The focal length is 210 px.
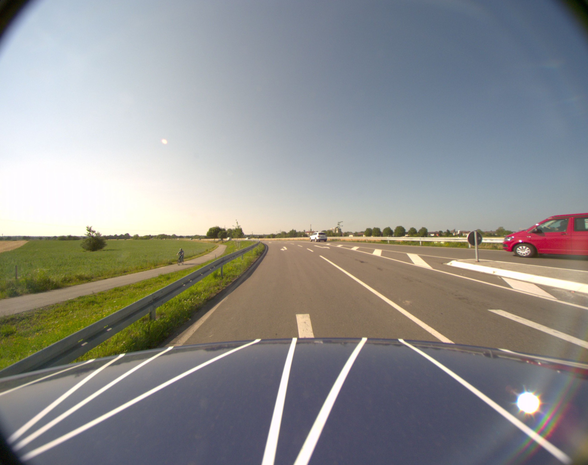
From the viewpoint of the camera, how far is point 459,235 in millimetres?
15723

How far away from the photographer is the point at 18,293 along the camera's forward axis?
30.4ft

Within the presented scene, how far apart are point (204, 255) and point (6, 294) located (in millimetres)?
28489

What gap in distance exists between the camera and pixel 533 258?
34.1ft

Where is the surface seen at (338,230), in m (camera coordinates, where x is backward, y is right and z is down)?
(-46.08, 9.63, -0.98)

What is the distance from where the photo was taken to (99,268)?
59.2 ft

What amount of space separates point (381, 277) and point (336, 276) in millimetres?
1548

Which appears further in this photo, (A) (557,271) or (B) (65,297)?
(B) (65,297)

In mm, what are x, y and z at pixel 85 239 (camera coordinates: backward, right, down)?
(-53645, -54349, 1264)

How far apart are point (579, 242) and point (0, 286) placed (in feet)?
85.2

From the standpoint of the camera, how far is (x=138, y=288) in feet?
33.7

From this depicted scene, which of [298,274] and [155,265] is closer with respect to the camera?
[298,274]

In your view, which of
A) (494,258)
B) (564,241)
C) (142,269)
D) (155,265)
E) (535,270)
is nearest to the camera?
(535,270)

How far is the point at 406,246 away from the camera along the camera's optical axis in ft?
65.0

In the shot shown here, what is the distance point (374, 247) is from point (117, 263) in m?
25.4

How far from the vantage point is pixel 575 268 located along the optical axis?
25.2ft

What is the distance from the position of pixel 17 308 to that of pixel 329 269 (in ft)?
38.0

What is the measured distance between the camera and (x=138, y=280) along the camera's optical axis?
42.2ft

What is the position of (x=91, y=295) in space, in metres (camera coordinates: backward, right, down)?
(-8.29, -8.18, 2.42)

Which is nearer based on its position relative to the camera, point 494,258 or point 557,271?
point 557,271

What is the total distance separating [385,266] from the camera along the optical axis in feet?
30.9

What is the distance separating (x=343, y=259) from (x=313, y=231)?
4751 cm

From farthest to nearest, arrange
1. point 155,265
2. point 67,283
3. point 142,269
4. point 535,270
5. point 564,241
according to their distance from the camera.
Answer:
point 155,265, point 142,269, point 67,283, point 564,241, point 535,270
